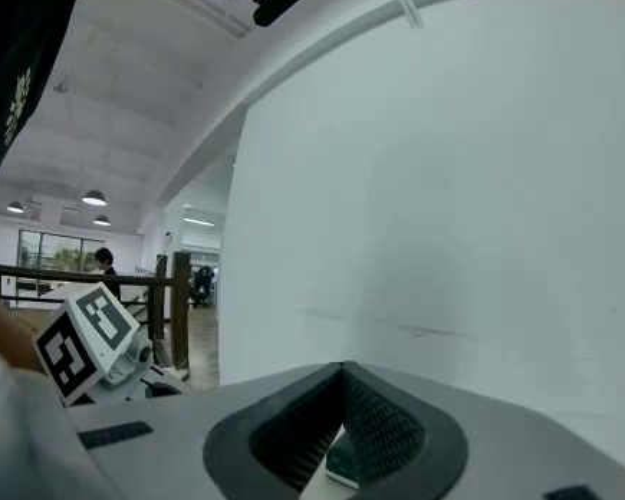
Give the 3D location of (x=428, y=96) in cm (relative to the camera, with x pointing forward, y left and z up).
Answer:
(44.6, -28.8, 40.3)

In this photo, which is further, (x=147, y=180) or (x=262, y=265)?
(x=147, y=180)

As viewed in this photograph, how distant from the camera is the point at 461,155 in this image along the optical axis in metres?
0.38

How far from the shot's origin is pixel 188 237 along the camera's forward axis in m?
4.46

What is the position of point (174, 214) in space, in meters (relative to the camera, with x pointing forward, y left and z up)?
(3.949, 2.698, 0.688)

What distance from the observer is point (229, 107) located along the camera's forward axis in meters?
1.30

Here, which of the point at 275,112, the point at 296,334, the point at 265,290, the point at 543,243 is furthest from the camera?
the point at 275,112

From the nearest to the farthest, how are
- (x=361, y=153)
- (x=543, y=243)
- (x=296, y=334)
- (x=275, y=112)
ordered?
(x=543, y=243)
(x=361, y=153)
(x=296, y=334)
(x=275, y=112)

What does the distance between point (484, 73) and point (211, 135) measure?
1.71 m

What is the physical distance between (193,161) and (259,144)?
134.5cm

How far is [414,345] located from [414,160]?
427 mm

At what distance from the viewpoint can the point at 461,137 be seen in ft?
1.26

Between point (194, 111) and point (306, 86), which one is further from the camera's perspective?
point (194, 111)

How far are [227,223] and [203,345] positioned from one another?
2.73 meters

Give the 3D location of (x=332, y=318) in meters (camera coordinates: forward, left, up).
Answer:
(0.567, -0.052, -0.185)

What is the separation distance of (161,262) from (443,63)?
3.58m

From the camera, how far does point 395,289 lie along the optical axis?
45.6 cm

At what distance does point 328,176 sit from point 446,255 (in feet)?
1.36

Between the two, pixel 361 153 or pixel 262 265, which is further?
pixel 262 265

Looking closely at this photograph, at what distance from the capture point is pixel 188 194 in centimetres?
401.0

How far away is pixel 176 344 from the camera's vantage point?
6.080 feet

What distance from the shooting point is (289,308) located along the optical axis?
69.1cm

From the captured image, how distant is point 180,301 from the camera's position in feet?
6.26
